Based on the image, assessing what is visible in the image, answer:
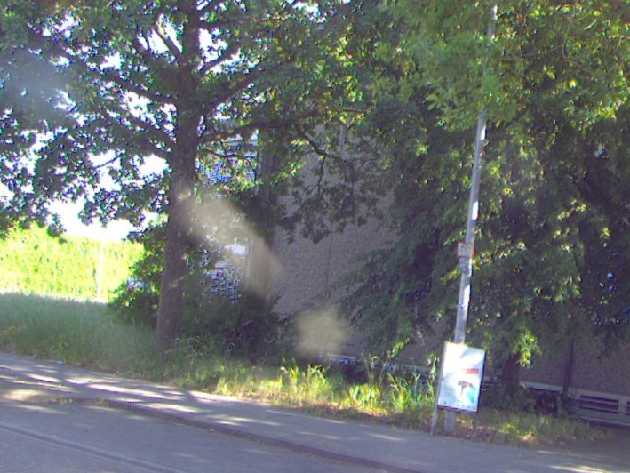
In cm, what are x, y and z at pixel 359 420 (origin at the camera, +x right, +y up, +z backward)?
(65, -255, -1253)

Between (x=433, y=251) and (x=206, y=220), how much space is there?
383 inches

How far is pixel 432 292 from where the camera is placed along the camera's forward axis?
1420cm

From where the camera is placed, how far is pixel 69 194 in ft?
68.4

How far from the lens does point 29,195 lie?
19.5m

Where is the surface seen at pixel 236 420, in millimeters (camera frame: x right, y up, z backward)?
(-1010, -2324, -11546)

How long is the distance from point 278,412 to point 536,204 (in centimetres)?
514

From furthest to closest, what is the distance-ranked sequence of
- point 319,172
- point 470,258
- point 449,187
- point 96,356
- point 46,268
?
point 46,268, point 319,172, point 96,356, point 449,187, point 470,258

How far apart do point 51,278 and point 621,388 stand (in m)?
67.0

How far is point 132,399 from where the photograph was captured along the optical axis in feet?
41.3

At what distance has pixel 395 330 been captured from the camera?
1476cm

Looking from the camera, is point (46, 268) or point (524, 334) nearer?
point (524, 334)

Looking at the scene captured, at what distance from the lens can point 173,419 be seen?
37.4ft

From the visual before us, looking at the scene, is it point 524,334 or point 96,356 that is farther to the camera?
point 96,356

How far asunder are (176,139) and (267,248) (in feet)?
30.1

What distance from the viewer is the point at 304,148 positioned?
70.3ft

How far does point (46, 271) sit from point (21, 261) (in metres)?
2.55

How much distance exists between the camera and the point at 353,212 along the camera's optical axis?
22803mm

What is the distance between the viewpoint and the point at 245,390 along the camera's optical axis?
14005 millimetres

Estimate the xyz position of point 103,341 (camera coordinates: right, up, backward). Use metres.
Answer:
(-3.79, -1.88, -16.44)

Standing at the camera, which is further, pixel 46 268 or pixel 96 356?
pixel 46 268

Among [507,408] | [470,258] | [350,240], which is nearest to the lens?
[470,258]

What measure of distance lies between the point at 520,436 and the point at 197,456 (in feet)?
15.7
